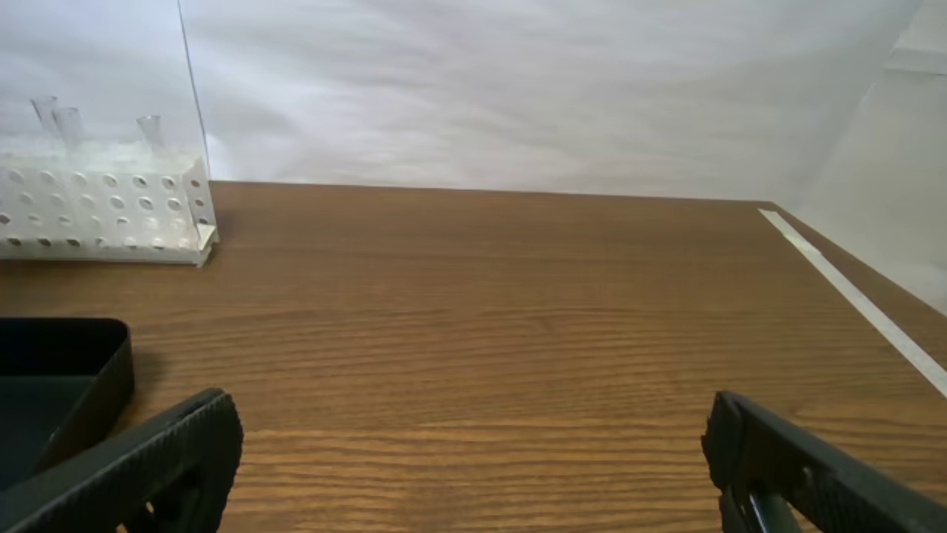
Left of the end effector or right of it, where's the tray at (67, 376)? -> left
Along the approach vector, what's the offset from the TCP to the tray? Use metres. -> roughly 0.165 m
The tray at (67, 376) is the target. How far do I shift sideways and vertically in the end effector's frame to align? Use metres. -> 0.267 m to the left / 0.136 m down
